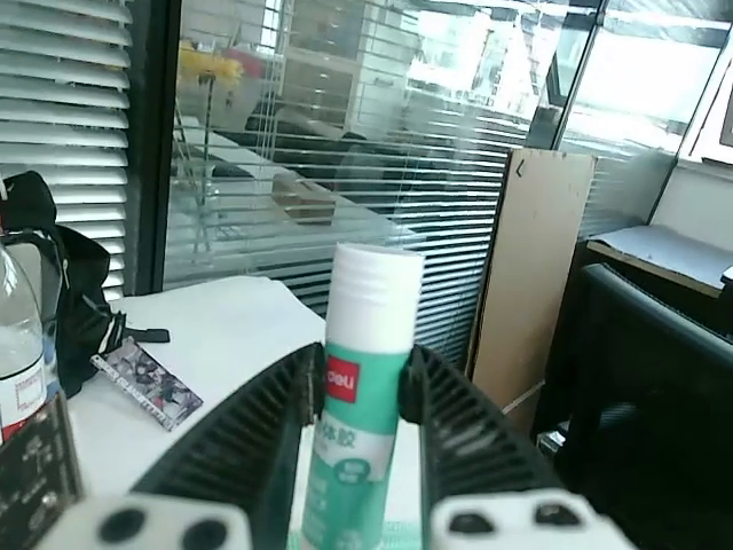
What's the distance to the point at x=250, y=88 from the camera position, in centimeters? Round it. Approximately 70cm
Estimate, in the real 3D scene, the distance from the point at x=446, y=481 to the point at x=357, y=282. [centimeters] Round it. Approximately 5cm
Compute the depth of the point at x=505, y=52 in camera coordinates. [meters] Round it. Approximately 1.00m
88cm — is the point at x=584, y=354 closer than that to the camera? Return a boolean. True
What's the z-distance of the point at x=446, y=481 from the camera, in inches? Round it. Approximately 3in
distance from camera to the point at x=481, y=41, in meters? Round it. Approximately 0.95m
